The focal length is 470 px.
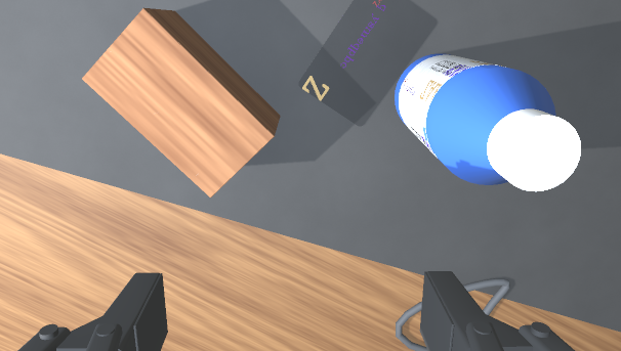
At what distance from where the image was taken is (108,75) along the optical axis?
0.26 meters

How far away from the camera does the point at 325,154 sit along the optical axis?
0.34 m

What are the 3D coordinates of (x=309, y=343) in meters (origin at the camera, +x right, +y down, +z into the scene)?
(-0.001, 0.134, 0.387)

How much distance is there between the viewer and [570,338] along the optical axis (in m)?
0.39

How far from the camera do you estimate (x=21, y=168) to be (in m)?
0.34

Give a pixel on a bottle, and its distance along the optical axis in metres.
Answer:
(487, 122), 0.199 metres

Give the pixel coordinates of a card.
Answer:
(367, 51)

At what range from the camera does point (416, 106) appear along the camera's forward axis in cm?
26.0

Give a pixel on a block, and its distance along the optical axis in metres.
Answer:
(183, 98), 0.260 metres

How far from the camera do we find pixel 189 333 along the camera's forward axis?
0.38m

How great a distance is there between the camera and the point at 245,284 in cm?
37.0

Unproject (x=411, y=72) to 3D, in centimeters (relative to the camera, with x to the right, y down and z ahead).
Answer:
(6.3, -6.6, 30.0)

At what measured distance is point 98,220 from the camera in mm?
353
